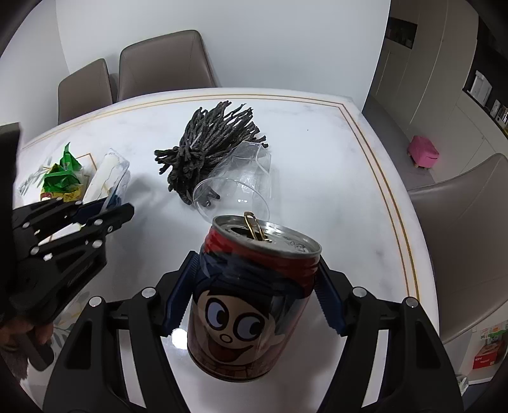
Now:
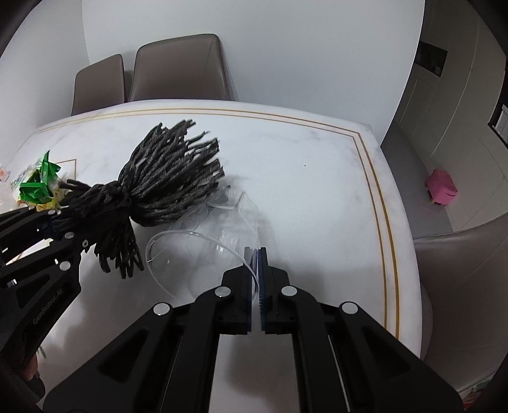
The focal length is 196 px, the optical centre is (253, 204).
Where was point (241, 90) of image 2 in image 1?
[224, 79]
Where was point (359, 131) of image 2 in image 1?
[343, 102]
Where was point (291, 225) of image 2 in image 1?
[309, 170]
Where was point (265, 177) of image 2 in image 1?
[279, 140]
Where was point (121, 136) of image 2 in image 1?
[135, 126]
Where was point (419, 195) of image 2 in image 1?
[403, 161]
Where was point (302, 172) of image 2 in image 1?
[306, 135]
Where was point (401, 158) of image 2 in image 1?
[380, 128]
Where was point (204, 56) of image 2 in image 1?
[188, 51]
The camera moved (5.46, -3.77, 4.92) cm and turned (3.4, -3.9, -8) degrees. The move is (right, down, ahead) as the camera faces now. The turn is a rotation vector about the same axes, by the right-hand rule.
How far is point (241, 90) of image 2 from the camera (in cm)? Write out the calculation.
In image 1: (224, 79)
Lens distortion: too large to triangulate
Depth by eye ≈ 78.2 cm
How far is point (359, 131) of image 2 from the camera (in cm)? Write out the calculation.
In image 1: (343, 102)
Lens distortion: too large to triangulate
Depth by eye ≈ 30.8 cm
